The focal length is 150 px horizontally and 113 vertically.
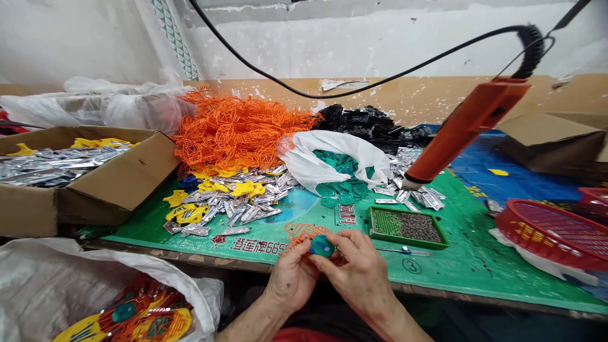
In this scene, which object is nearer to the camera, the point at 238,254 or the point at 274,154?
the point at 238,254

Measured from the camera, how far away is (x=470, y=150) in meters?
0.67

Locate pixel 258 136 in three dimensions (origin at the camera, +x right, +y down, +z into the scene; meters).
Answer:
(-0.131, -0.165, 0.510)

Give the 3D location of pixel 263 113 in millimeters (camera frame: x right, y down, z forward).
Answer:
(-137, -317, 606)

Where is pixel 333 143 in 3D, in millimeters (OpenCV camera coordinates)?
(126, -137, 521)

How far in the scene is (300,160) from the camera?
49.1 cm

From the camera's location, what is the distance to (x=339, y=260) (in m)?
0.24

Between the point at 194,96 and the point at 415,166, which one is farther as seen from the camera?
the point at 194,96

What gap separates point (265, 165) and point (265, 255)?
336 mm

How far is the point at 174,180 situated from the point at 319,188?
0.49m

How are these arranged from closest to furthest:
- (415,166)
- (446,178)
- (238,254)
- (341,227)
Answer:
(415,166) → (238,254) → (341,227) → (446,178)

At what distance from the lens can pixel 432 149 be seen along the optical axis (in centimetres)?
22.7

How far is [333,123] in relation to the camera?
725 millimetres

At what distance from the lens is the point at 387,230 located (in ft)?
1.09

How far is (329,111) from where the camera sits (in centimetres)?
73.6

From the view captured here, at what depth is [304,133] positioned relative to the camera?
22.78 inches

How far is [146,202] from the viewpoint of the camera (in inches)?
17.27

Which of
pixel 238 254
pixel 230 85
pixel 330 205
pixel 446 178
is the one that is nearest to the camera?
pixel 238 254

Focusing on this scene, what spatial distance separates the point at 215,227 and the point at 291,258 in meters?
0.23

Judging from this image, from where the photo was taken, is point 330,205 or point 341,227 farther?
point 330,205

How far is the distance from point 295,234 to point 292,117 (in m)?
0.58

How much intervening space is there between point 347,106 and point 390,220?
2.465ft

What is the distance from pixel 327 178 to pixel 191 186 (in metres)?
0.42
